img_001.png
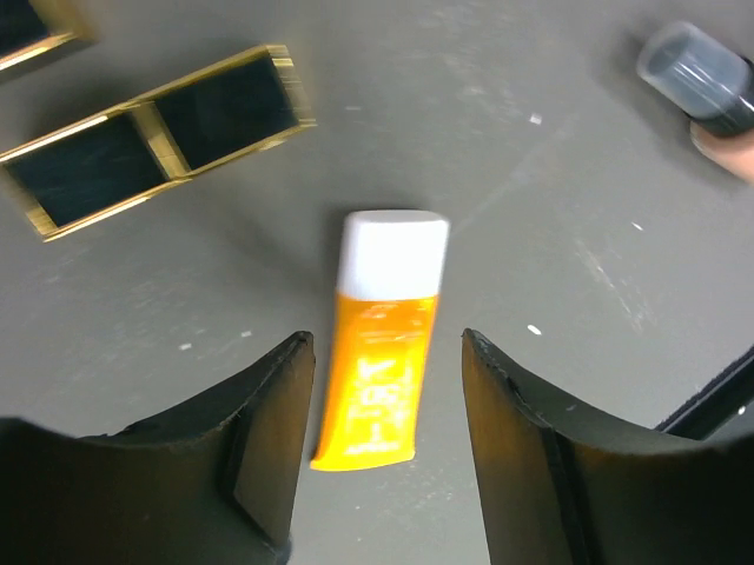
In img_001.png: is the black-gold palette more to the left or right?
left
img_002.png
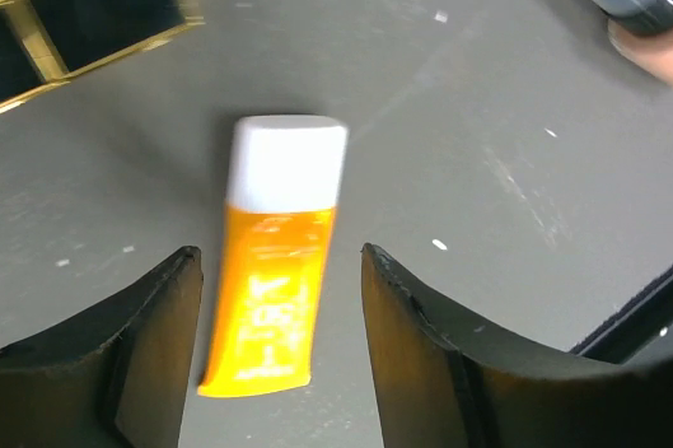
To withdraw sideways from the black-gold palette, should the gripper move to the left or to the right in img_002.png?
right
